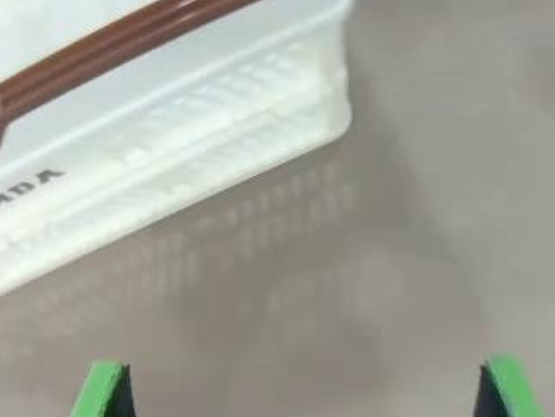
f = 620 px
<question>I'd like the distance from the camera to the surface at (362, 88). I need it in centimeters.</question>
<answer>39.7</answer>
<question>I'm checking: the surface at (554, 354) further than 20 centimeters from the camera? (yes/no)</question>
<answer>Yes</answer>
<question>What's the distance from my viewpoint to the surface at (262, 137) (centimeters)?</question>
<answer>34.3</answer>
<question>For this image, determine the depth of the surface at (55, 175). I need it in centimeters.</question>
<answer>27.8</answer>
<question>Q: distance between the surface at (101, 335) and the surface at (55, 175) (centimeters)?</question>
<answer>15.1</answer>
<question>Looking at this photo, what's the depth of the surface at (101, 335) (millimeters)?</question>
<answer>391</answer>
